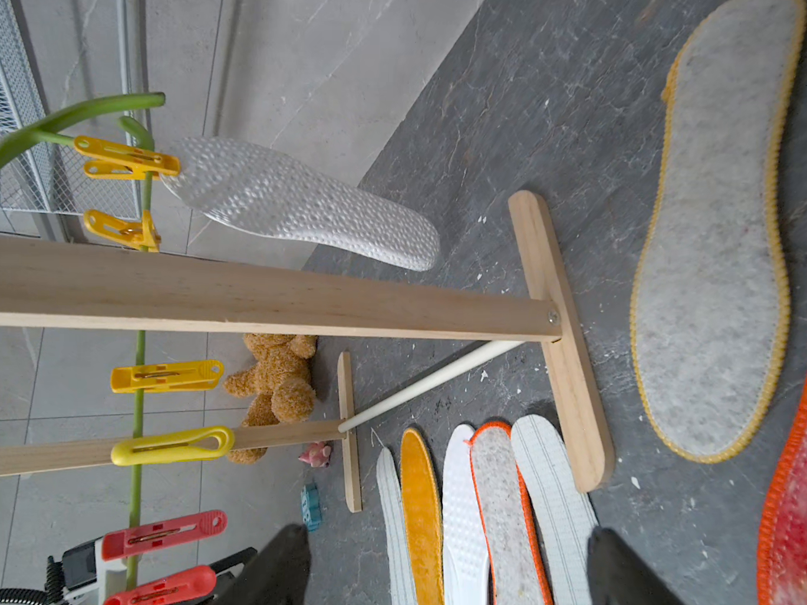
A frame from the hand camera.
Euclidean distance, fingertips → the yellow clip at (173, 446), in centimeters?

About 21.4 cm

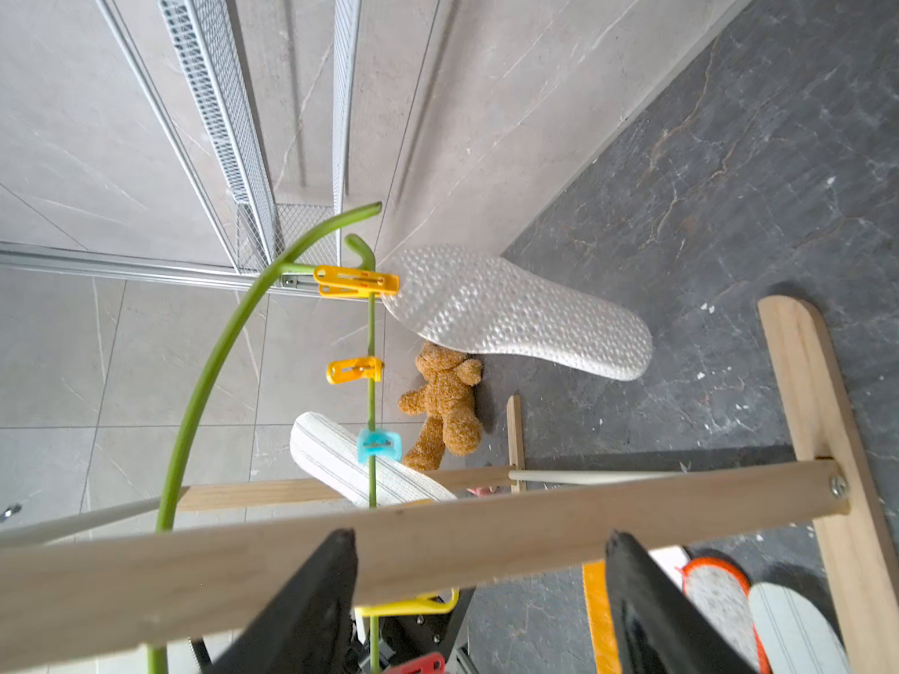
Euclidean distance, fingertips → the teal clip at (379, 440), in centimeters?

About 15.5 cm

